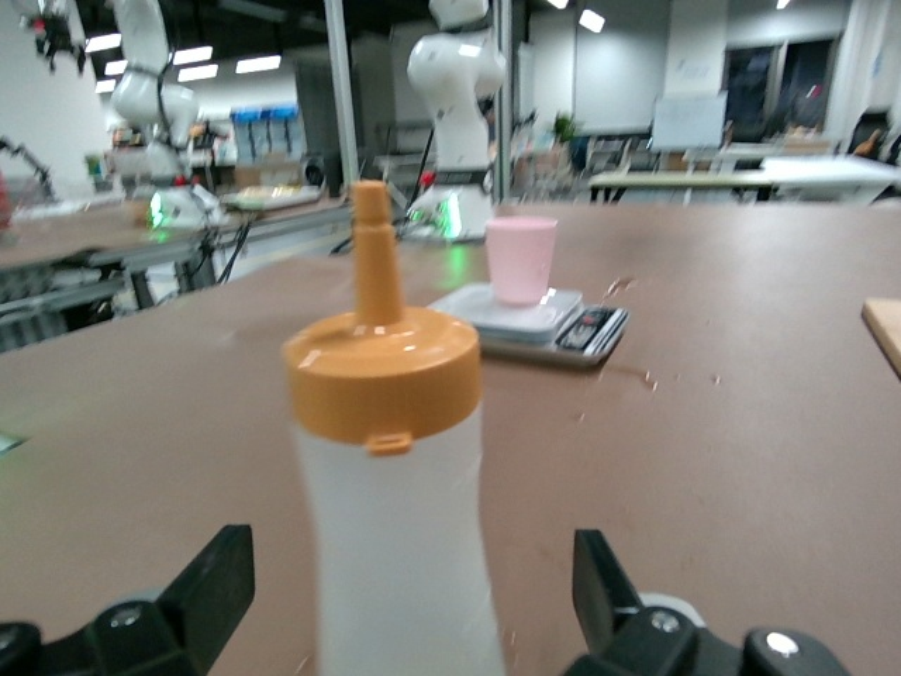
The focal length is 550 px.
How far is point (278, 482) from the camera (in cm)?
35.6
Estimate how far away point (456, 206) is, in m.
1.132
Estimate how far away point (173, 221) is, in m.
1.627
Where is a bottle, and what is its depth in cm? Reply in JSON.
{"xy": [396, 480], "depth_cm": 12.7}
